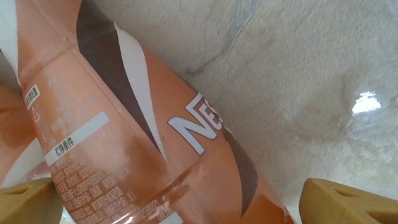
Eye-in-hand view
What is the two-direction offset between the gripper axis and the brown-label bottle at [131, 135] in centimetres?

left: 1.2, up: 3.1

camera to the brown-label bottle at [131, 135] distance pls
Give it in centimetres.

7.0

